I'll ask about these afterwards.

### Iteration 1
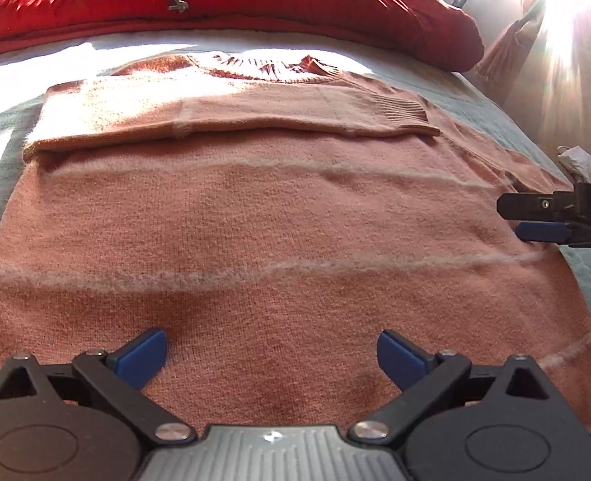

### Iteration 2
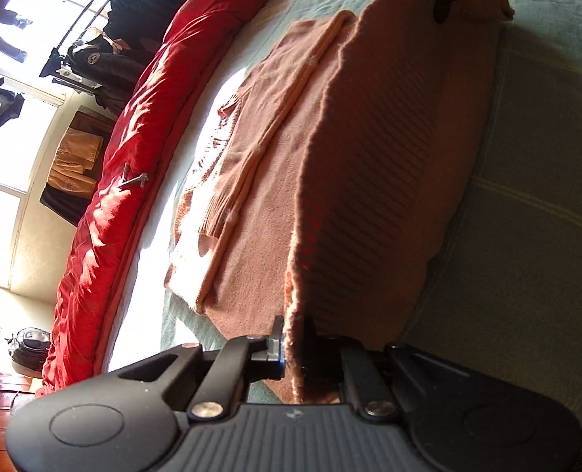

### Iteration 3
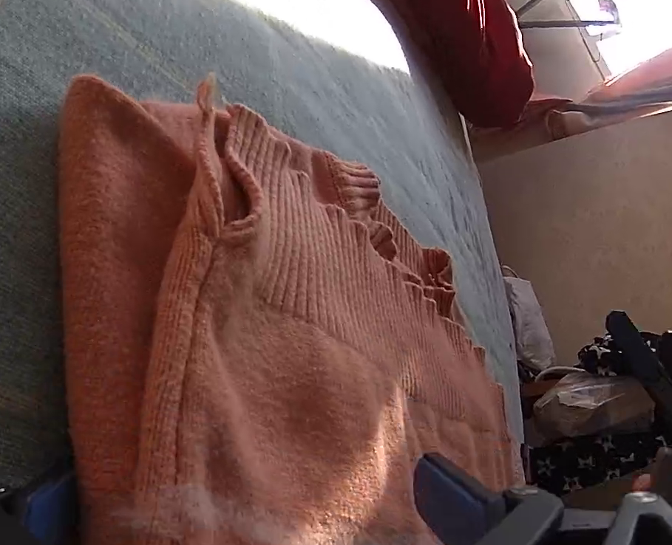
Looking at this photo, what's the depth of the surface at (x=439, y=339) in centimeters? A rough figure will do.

36

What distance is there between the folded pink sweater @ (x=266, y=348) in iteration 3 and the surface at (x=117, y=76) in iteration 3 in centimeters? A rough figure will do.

11

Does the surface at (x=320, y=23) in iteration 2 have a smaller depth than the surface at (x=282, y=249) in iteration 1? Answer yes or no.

no

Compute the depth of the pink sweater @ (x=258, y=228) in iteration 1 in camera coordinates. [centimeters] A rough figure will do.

19

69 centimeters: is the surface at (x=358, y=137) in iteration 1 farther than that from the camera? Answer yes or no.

no

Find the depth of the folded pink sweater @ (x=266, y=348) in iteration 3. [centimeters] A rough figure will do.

17

